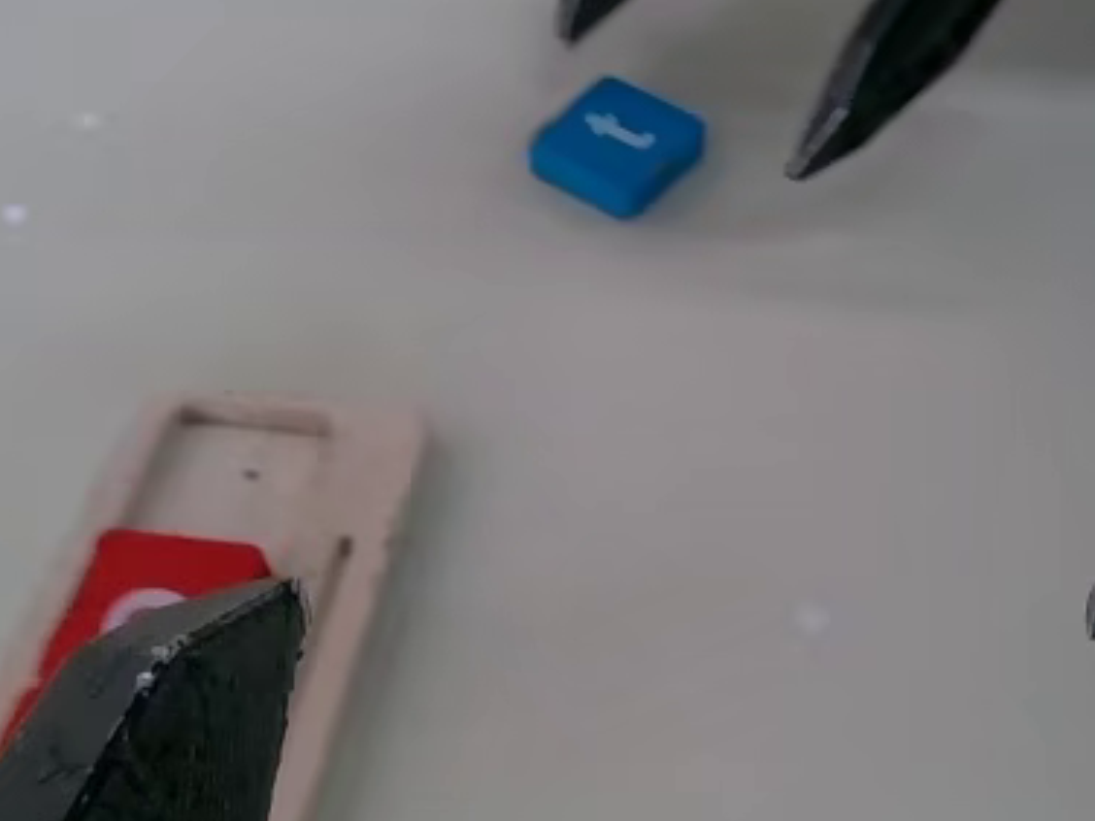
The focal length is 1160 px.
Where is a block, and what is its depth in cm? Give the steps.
Location: (618, 144)
Edges: (556, 116), (676, 176)
Size in pixels = √((676 − 556)² + (176 − 116)²) = 134 px
True size ≈ 3.1 cm
Distance = focal length × true size / size in pixels = 1160 × 3.1 / 134 = 26.8 cm
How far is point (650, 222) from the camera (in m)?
0.251
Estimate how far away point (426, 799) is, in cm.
17.8
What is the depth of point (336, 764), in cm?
18.1
